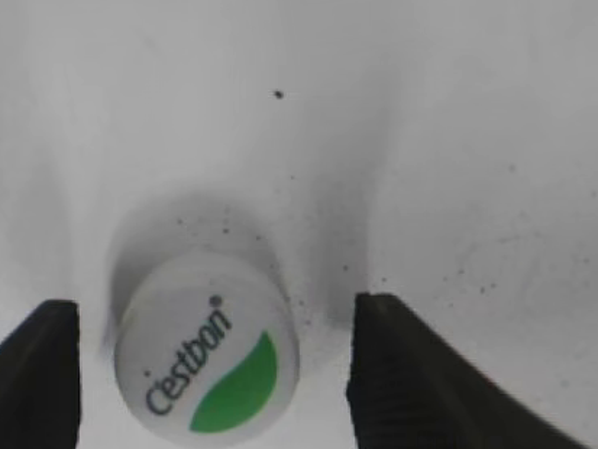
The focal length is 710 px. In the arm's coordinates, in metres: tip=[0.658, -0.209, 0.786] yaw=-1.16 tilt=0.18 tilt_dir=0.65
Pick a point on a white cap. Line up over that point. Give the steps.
White cap: at (209, 365)
Where the gripper would land: (218, 350)
Offset right in the picture ≈ -0.001 m
Offset up in the picture ≈ 0.002 m
Picture right, in the arm's axes = (cos(yaw), sin(yaw)) = (cos(-1.16), sin(-1.16)) = (0.399, -0.917)
Picture up, in the arm's axes = (-sin(yaw), cos(yaw)) = (0.917, 0.399)
Move = offset right × picture right + offset up × picture up = -0.001 × (0.399, -0.917) + 0.002 × (0.917, 0.399) = (0.001, 0.002) m
Goal = tip + move = (0.658, -0.209) + (0.001, 0.002) = (0.659, -0.207) m
Length of the move = √(0.001² + 0.002²) = 0.002 m
Lined up to begin with (within 0.02 m)? 0.002 < 0.02, so yes
